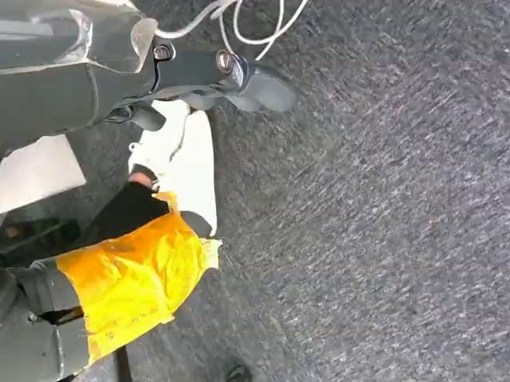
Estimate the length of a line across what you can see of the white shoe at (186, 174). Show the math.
True size ≈ 9.7 cm
Edges: (166, 175), (213, 173)
Size in the image = sqrt((213 - 166)^2 + (175 - 173)^2) = 47 px
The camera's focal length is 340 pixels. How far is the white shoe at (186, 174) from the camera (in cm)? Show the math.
Depth = focal length * true size / size in the image = 340 * 9.7 / 47 = 70.2 cm
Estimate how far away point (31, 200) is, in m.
0.91
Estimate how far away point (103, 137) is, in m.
0.99
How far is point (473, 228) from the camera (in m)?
0.50
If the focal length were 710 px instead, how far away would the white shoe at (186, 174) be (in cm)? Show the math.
Depth = focal length * true size / size in the image = 710 * 9.7 / 47 = 146.5 cm
